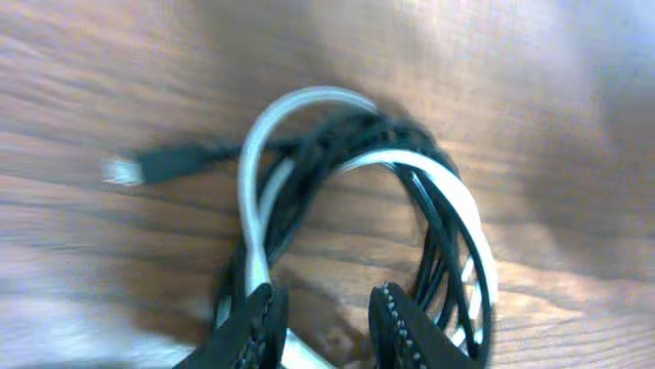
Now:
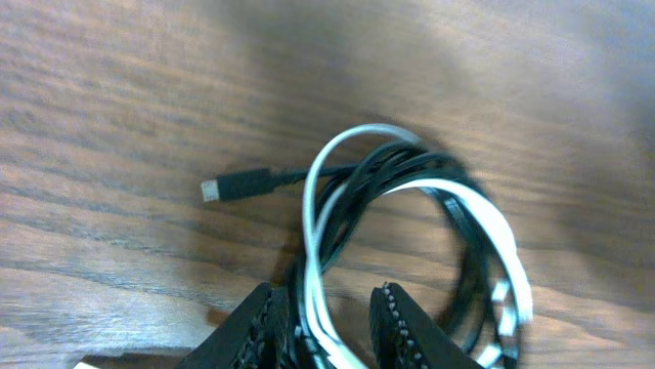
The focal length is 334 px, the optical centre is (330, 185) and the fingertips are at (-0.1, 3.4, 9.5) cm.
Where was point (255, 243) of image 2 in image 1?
[188, 232]
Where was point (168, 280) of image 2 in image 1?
[83, 281]
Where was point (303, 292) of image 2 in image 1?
[246, 285]
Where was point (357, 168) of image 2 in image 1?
[306, 142]
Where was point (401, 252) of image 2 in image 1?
[359, 234]
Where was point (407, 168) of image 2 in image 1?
[365, 141]
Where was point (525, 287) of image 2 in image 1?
[491, 265]
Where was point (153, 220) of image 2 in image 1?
[57, 211]
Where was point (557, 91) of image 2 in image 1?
[525, 57]
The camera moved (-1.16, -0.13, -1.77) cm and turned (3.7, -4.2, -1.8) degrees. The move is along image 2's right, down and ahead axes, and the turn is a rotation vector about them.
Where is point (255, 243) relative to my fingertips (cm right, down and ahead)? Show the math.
Same point in image 1: (188, 232)
Lens distortion: small
Without the rotation = (188, 232) rotated by (-3.7, 4.2, 1.8) degrees = (213, 249)
Disparity in x = 213 - 255 = -42 px
Pixels from centre = 213 - 330 = -117 px
Depth = (focal length * move right - pixels from centre * move ahead) / disparity = (334 * (-1.16) - (-117) * (-1.77)) / (-42) = (-387.44 - 207.09) / (-42) = -594.53 / (-42) = 14.2 cm
Right of the camera = (x - centre x) * depth / focal length = (255 - 330) * 14.2 / 334 = -3.2 cm
Down from the camera = (y - centre y) * depth / focal length = (243 - 185) * 14.2 / 334 = 2.5 cm
Offset = (right, down, depth) - fingertips = (-3.2, 2.5, 14.2) - (-0.1, 3.4, 9.5) = (-3.1, -0.9, 4.7) cm
Between the fingers? no
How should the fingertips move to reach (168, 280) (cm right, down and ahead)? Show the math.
Same point in image 1: (83, 281)
Lens distortion: small
Without the rotation = (83, 281) rotated by (-3.7, 4.2, 1.8) degrees = (112, 292)
Disparity in x = 112 - 168 = -56 px
Pixels from centre = 112 - 330 = -218 px
Depth = (focal length * move right - pixels from centre * move ahead) / disparity = (334 * (-1.16) - (-218) * (-1.77)) / (-56) = (-387.44 - 385.86) / (-56) = -773.3 / (-56) = 13.8 cm
Right of the camera = (x - centre x) * depth / focal length = (168 - 330) * 13.8 / 334 = -6.7 cm
Down from the camera = (y - centre y) * depth / focal length = (280 - 185) * 13.8 / 334 = 3.9 cm
Offset = (right, down, depth) - fingertips = (-6.7, 3.9, 13.8) - (-0.1, 3.4, 9.5) = (-6.6, 0.5, 4.3) cm
Between the fingers? no
